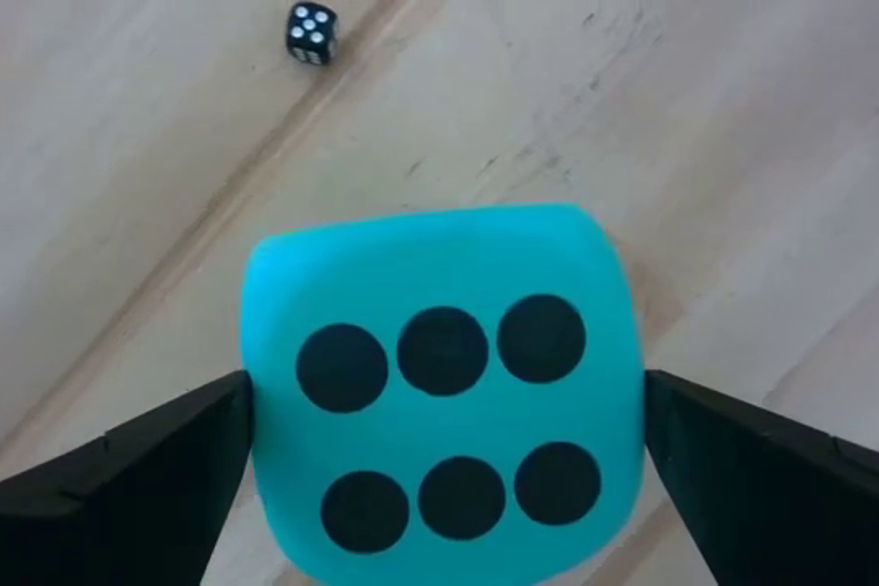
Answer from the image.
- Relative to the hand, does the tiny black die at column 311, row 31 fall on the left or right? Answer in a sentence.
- I'm going with left.
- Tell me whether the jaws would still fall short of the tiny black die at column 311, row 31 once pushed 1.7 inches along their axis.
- yes
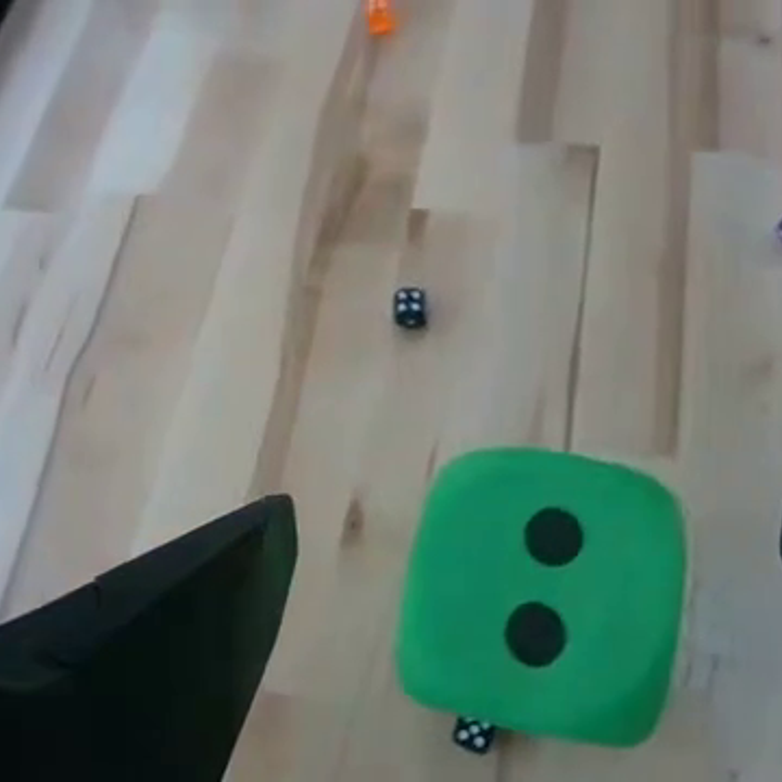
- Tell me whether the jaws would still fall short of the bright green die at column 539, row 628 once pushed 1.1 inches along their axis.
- yes
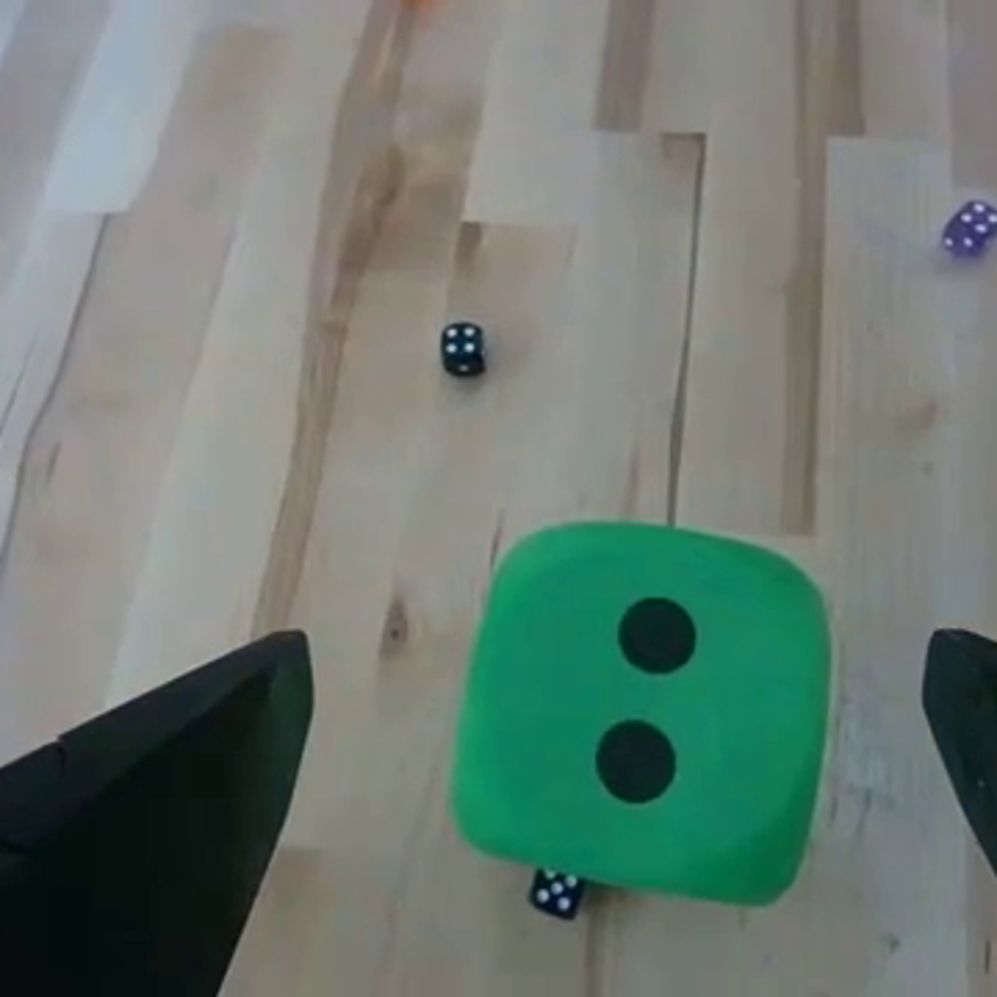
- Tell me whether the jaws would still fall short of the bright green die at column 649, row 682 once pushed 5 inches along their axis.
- no
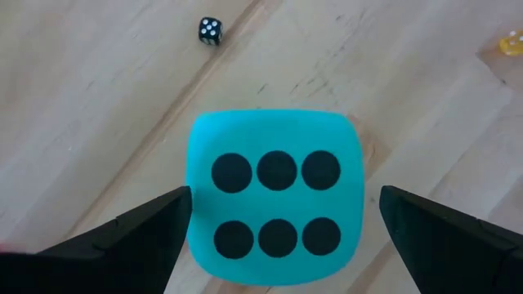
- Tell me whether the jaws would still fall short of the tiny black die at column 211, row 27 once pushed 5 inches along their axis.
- no
